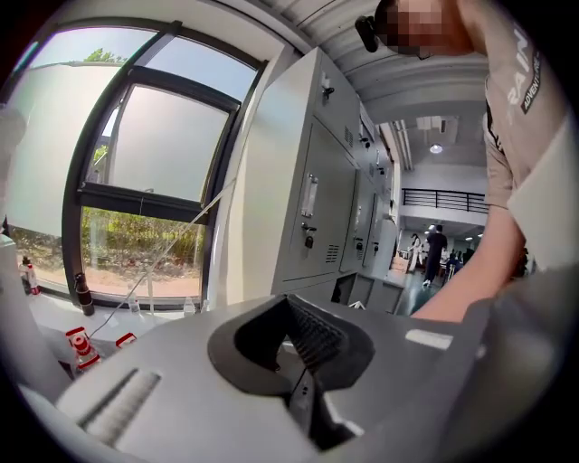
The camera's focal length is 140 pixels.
Looking through the camera, the surface at (296, 134) is about three hundred millimetres away.
Of the surface at (219, 227) and the surface at (262, 289), the more distant from the viewpoint is the surface at (219, 227).
The distance separating the surface at (219, 227) and the surface at (296, 134) is roughly six hundred twenty-five millimetres.
The distance from the surface at (262, 289) to the surface at (290, 193) is two hundred forty millimetres.
A string stretched from the surface at (320, 193) to the surface at (404, 204) would measure seven thousand two hundred ninety-nine millimetres.
